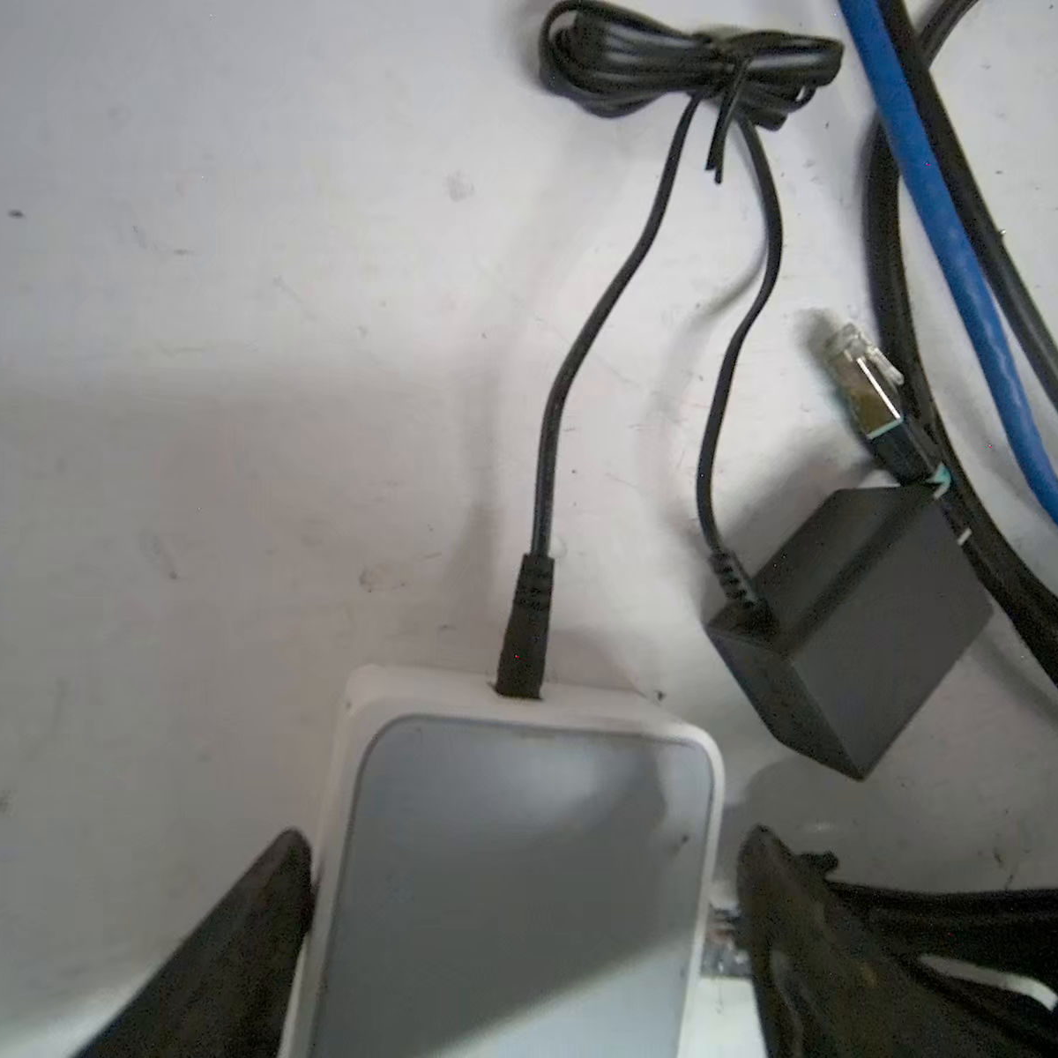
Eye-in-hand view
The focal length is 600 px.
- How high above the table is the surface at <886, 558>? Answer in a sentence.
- It's 24 mm up.
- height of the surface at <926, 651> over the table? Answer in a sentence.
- Its height is 24 mm.
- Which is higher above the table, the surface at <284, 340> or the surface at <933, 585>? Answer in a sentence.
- The surface at <933, 585> is higher.
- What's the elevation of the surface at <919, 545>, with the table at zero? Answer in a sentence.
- It's 25 mm up.
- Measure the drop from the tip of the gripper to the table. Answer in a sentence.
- The drop is 25 mm.
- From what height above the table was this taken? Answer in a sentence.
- It's 113 mm up.
